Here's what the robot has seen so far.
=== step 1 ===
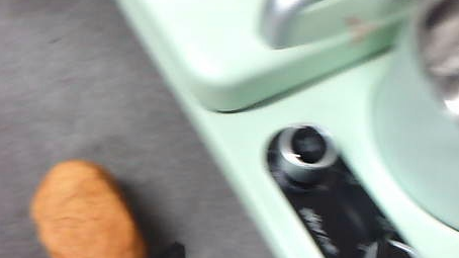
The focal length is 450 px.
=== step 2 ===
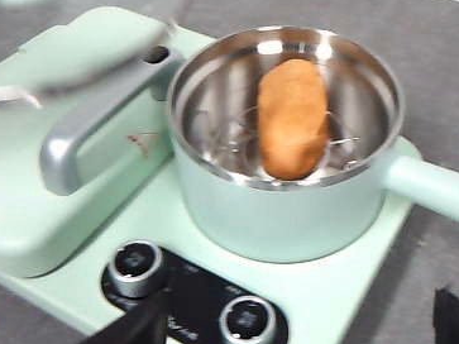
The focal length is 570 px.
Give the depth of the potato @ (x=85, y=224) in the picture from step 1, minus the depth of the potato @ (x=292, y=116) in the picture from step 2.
-0.107 m

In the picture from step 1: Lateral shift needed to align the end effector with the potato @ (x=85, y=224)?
0.113 m left

